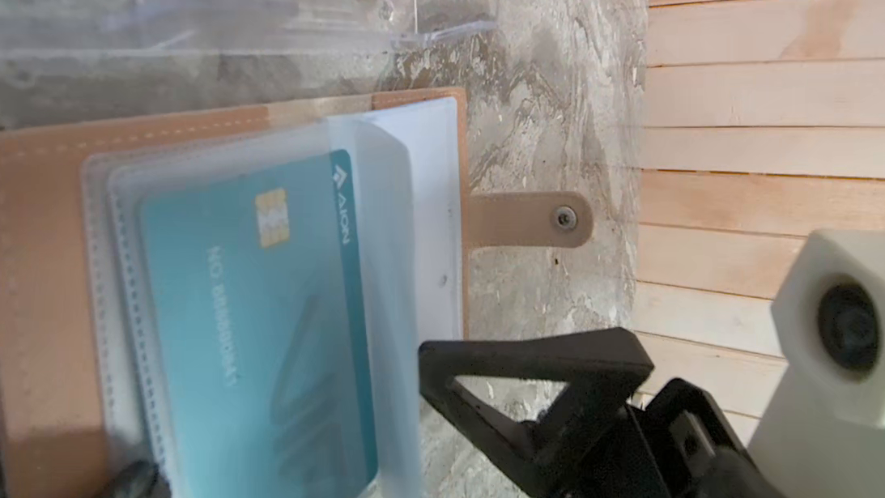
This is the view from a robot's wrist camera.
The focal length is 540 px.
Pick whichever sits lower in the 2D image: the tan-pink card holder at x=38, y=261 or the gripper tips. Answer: the gripper tips
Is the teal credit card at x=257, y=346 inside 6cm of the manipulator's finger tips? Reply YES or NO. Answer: YES
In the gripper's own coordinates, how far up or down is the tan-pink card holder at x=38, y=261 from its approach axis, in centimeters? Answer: up by 4.0
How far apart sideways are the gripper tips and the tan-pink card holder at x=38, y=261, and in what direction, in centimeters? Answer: left by 5.8
